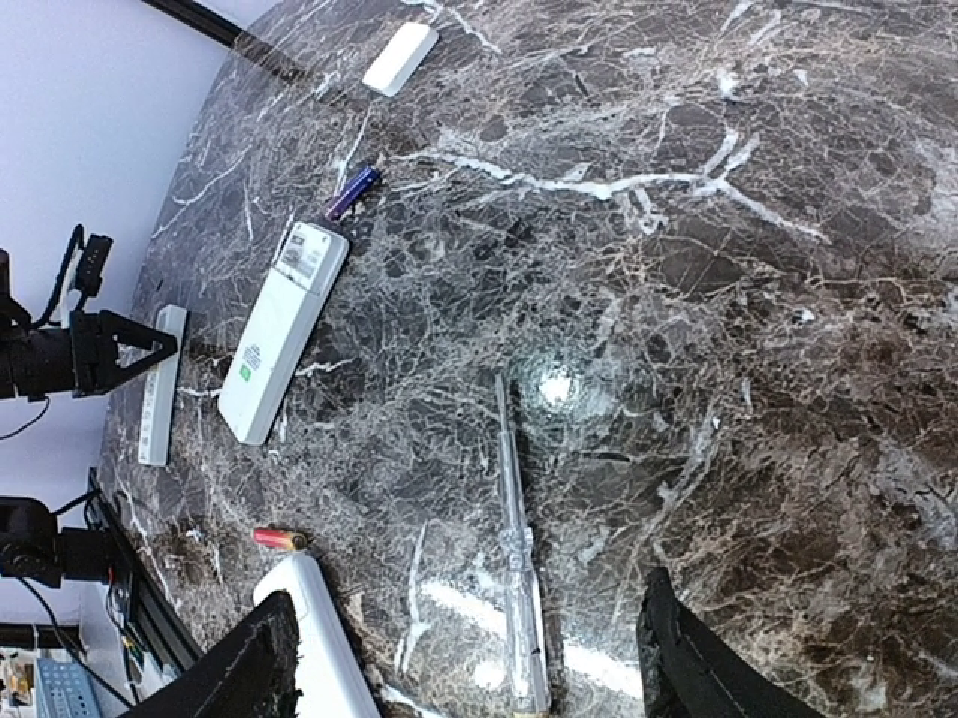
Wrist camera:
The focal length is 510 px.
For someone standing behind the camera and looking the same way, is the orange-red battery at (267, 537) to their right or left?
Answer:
Left.
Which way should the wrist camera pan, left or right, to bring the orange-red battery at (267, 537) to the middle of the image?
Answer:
Left.
